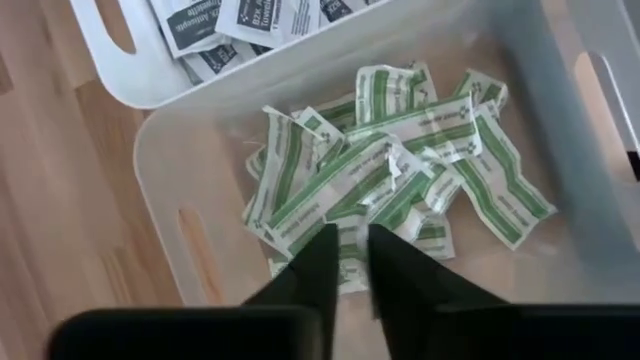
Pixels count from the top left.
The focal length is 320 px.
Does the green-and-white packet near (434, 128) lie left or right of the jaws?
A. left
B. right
B. right
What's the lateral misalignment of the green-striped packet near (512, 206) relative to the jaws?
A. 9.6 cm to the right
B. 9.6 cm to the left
A. 9.6 cm to the right
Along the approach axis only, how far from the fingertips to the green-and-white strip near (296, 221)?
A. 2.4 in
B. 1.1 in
A. 2.4 in
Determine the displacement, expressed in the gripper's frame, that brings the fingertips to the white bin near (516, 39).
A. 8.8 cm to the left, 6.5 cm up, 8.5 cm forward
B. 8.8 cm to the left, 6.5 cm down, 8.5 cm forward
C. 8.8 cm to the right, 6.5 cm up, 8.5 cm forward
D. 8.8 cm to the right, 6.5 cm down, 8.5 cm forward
C. 8.8 cm to the right, 6.5 cm up, 8.5 cm forward
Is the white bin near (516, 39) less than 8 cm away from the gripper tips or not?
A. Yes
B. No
B. No
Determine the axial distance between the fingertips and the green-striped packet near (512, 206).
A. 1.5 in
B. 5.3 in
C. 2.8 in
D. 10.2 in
C. 2.8 in
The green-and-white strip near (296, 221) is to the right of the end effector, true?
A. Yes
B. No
B. No
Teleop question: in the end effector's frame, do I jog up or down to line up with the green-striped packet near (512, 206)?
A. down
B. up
A. down
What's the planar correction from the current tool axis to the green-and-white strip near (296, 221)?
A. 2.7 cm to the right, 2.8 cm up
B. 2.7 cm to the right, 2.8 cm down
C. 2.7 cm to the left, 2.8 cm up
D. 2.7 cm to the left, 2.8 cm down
D. 2.7 cm to the left, 2.8 cm down
